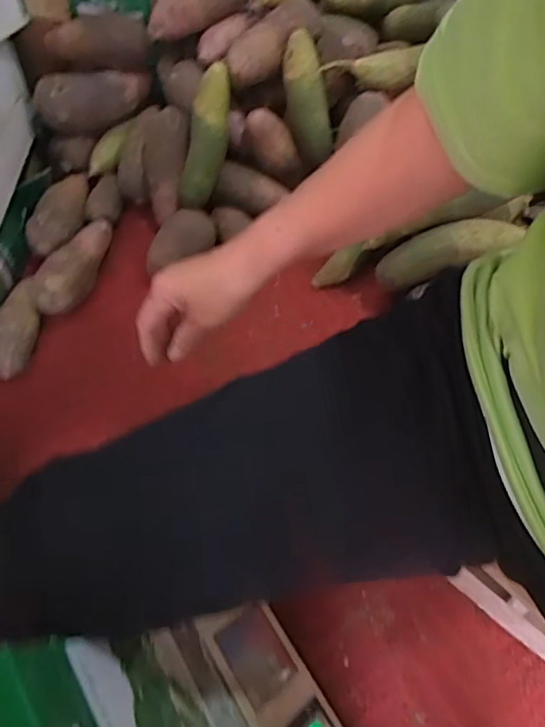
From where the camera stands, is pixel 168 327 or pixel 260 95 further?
pixel 260 95

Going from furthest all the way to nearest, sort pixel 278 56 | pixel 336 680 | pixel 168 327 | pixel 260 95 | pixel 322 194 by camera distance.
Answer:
pixel 260 95 > pixel 278 56 > pixel 336 680 > pixel 168 327 > pixel 322 194

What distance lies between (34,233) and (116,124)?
0.246 m

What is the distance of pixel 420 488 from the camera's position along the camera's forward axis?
0.368 meters

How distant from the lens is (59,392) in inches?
27.86

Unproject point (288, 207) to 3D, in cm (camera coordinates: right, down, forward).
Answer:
(1.1, -11.4, 36.6)

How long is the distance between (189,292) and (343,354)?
0.128 m

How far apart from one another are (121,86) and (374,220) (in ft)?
2.068

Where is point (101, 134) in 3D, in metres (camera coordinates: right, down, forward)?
(-0.289, -0.387, 0.837)

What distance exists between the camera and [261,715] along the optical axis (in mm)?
489

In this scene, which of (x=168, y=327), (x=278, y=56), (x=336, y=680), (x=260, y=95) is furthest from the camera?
(x=260, y=95)

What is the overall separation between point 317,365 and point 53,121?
2.246ft

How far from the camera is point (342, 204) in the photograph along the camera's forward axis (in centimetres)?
35.9

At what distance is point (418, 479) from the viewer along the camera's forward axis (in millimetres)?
370

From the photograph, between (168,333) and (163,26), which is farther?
(163,26)

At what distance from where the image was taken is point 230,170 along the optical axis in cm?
77.3

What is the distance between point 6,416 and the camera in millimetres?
676

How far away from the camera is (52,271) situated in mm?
695

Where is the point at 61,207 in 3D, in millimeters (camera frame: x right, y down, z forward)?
(-327, -241, 767)

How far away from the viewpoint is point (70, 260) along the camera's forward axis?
69.9 cm

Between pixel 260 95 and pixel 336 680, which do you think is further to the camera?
pixel 260 95

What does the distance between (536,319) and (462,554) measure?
7.17 inches

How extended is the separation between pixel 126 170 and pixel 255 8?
1.034 feet
